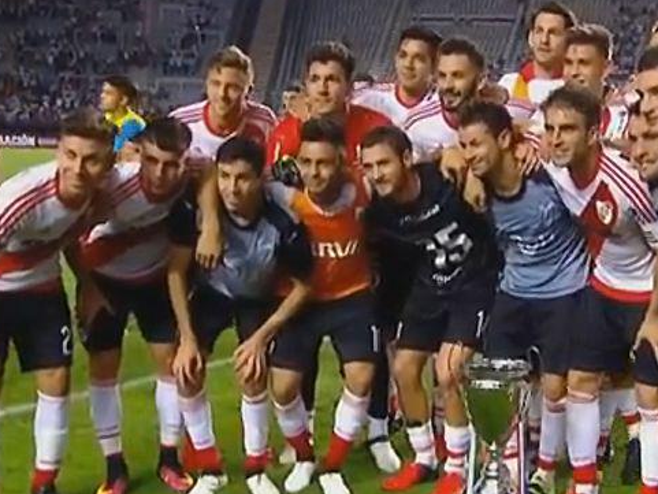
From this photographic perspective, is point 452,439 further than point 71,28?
No

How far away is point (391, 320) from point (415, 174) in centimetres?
96

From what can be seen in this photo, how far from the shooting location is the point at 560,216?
19.8 ft

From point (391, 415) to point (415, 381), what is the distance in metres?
1.12

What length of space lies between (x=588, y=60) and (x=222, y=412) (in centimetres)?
300

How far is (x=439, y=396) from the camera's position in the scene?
6870 millimetres

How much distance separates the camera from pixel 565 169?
18.9 ft

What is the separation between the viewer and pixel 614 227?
18.8 ft

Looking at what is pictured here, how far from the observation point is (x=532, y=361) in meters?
6.39

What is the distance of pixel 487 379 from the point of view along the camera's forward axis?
5553mm

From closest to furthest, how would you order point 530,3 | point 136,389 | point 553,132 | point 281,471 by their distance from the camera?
point 553,132 → point 281,471 → point 136,389 → point 530,3

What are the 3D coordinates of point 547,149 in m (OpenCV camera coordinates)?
(0.87, -0.39, 5.73)

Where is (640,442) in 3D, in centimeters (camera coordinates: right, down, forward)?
(129, 81, 590)

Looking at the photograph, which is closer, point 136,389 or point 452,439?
point 452,439

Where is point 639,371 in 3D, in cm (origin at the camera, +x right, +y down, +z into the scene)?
(123, 49, 567)

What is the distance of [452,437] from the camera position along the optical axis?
21.0ft

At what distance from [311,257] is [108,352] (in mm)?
987

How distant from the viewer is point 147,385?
878 centimetres

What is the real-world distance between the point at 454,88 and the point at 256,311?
1368 mm

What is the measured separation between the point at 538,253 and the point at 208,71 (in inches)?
70.5

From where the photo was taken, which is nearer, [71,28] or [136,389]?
[136,389]

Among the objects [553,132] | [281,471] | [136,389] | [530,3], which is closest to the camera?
[553,132]

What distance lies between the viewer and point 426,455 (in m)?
6.65
